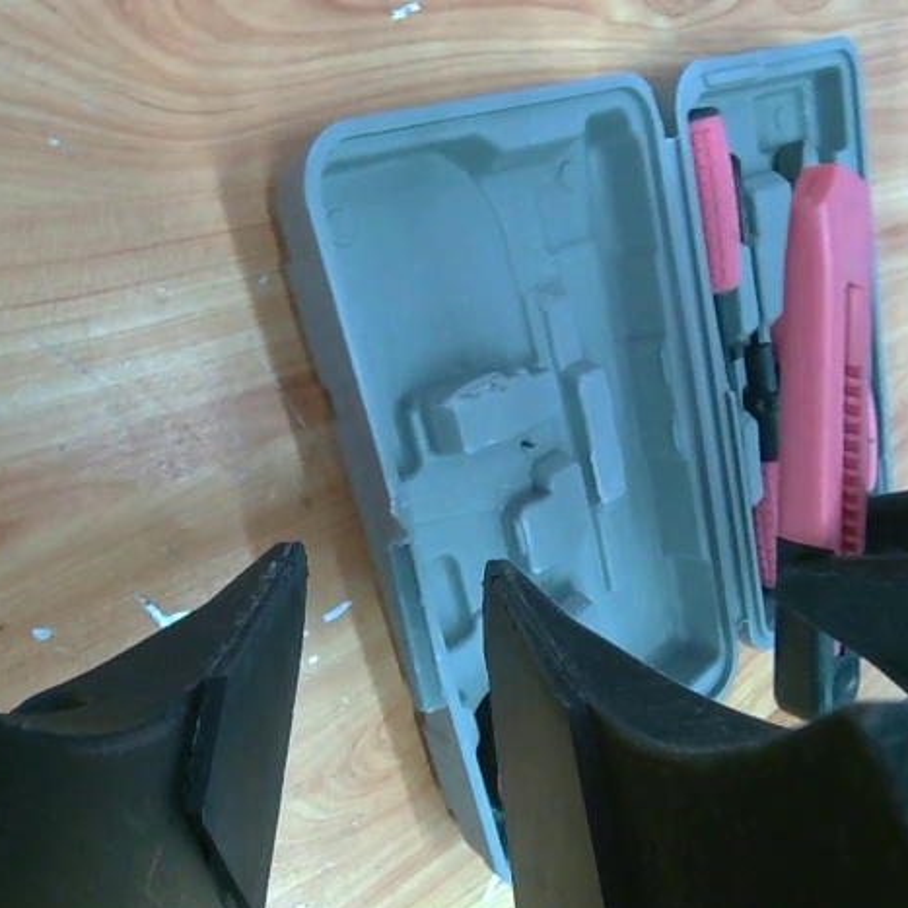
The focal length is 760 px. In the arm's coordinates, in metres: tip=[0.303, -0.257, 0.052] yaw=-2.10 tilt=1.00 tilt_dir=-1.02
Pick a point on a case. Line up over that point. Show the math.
Case: pixel (527, 358)
Going straight down, the gripper lands at: (289, 542)
Offset right in the image: about 0.070 m
Offset up in the image: about 0.049 m
Image right, in the arm's axes = (cos(yaw), sin(yaw)) = (cos(-2.10), sin(-2.10)) = (-0.505, -0.863)
Image up, in the arm's axes = (-sin(yaw), cos(yaw)) = (0.863, -0.505)
Move = offset right * image right + offset up * image up = 0.070 * (-0.505, -0.863) + 0.049 * (0.863, -0.505) = (0.007, -0.085) m
New position = tip + move = (0.303, -0.257) + (0.007, -0.085) = (0.310, -0.342) m
Length of the move = sqrt(0.007^2 + (-0.085)^2) = 0.085 m
Lined up before the move (within 0.02 m)? 0.085 >= 0.02, so no
